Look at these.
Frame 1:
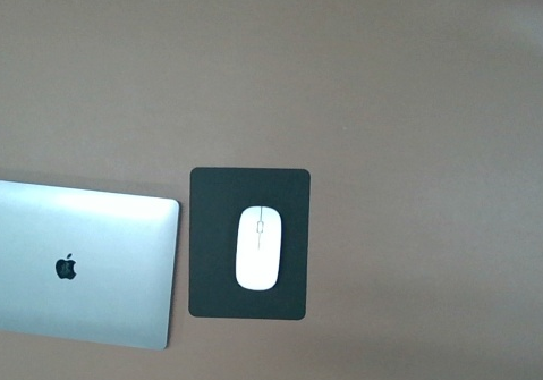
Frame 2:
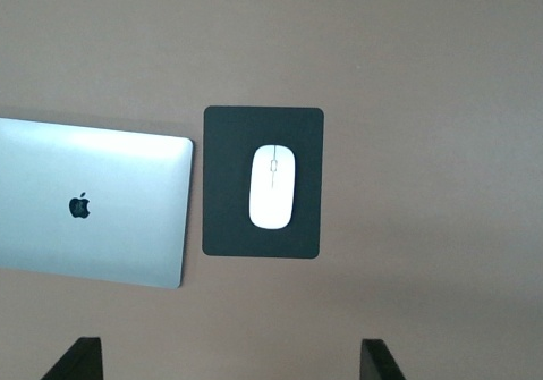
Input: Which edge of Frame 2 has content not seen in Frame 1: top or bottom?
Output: bottom
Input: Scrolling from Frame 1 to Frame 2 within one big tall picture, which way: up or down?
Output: down
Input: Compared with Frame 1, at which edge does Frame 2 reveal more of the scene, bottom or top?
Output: bottom
